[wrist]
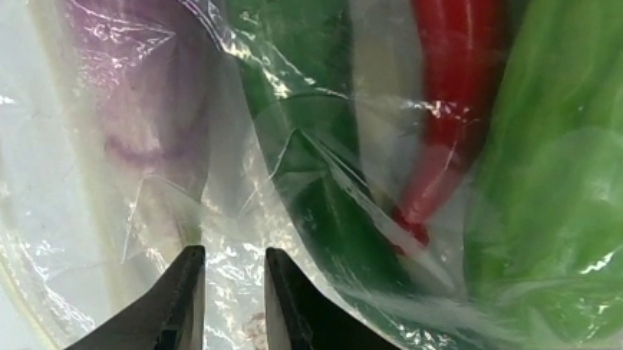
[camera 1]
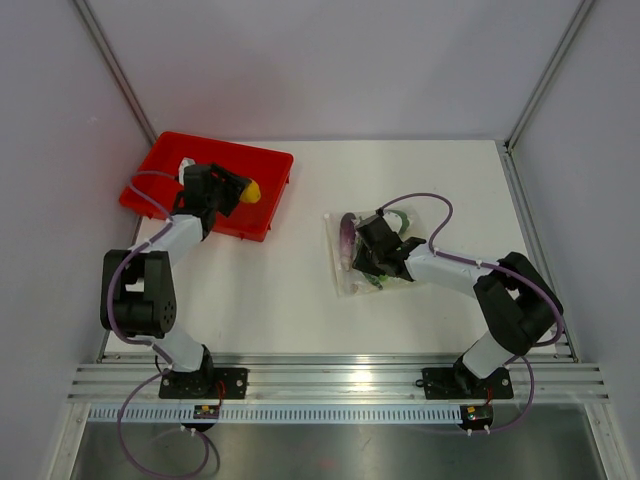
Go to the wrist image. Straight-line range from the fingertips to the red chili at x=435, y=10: 7.8 centimetres.
